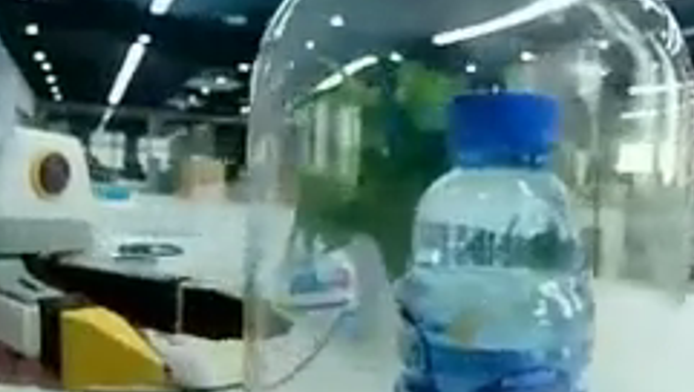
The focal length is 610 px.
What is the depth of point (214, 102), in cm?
520.0
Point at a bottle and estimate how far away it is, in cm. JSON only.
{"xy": [490, 373], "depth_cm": 18.1}
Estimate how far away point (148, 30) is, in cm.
514.1
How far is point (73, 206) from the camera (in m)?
0.28
